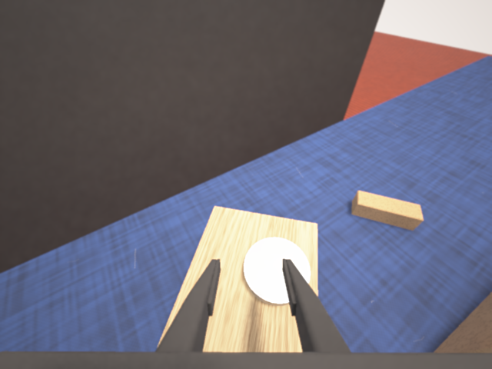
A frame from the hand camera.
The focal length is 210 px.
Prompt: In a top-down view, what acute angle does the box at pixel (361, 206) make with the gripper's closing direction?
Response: 20°

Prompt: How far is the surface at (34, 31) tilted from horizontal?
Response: 90°

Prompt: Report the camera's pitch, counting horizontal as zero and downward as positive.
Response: 47°

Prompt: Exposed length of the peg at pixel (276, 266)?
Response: 0.6 cm

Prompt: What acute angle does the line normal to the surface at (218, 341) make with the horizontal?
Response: 90°

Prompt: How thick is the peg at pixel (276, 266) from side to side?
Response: 4.4 cm

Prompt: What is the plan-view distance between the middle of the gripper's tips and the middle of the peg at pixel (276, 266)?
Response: 2.3 cm

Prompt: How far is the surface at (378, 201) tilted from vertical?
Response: 90°

